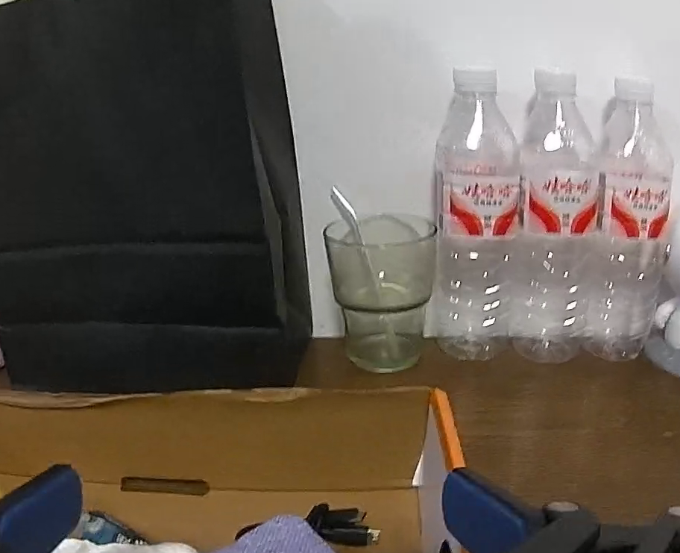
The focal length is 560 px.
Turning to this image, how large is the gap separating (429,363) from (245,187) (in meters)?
0.21

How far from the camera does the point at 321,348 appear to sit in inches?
18.78

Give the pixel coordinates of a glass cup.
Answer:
(382, 295)

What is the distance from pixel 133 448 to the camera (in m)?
0.30

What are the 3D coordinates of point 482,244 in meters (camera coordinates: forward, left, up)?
(0.402, -0.106, 0.025)

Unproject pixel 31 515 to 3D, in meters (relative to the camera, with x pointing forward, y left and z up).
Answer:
(0.091, 0.061, -0.047)

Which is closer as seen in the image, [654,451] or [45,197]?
[654,451]

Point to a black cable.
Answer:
[344,526]

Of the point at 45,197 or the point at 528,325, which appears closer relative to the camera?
the point at 45,197

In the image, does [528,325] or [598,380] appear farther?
[528,325]

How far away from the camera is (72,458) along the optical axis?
0.31 m

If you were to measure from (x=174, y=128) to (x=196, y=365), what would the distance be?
171 mm

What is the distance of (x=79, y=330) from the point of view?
0.40 m

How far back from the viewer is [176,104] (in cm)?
32.9

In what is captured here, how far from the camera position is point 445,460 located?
9.34 inches

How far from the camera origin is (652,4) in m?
0.36

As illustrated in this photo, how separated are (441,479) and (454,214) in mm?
211

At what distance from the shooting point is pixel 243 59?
31.0cm

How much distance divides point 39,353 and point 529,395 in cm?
39.4
